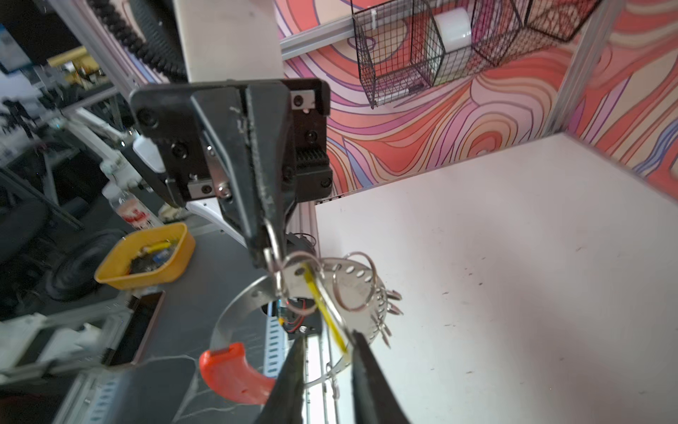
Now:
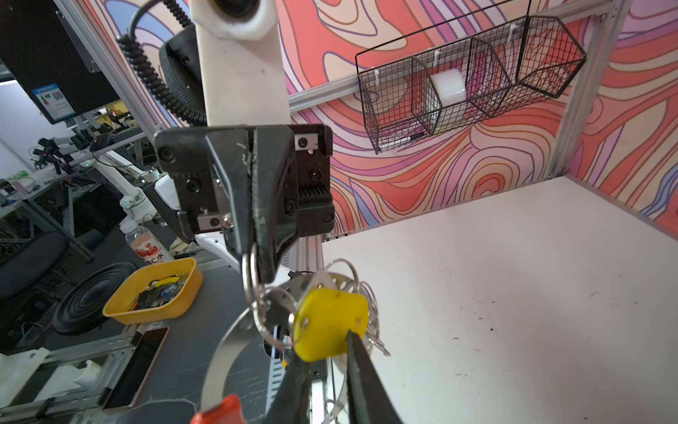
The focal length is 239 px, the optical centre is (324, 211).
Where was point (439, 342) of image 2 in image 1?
[429, 297]
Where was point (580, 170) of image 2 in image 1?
[579, 127]
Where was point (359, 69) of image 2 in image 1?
[354, 9]
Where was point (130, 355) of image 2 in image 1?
[128, 318]
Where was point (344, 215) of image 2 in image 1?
[337, 176]
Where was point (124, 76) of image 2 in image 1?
[84, 18]
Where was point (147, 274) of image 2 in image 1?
[137, 239]
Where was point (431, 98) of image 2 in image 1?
[433, 43]
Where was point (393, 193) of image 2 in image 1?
[388, 153]
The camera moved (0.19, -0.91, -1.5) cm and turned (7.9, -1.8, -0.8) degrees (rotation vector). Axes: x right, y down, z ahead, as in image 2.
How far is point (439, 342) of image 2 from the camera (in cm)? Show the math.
In image 1: (429, 297)
Lens distortion: small, but non-square pixels can throw off triangulation
Depth by eye ≈ 44.3 cm
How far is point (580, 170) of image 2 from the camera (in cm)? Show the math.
In image 1: (579, 127)
Lens distortion: small
Corrected for the turn = (579, 127) rotated by (-7.9, 1.8, 0.8) degrees = (586, 164)
Parallax in x = 586 - 580 = 6 px, too small to triangulate
Depth by eye ≈ 66.0 cm
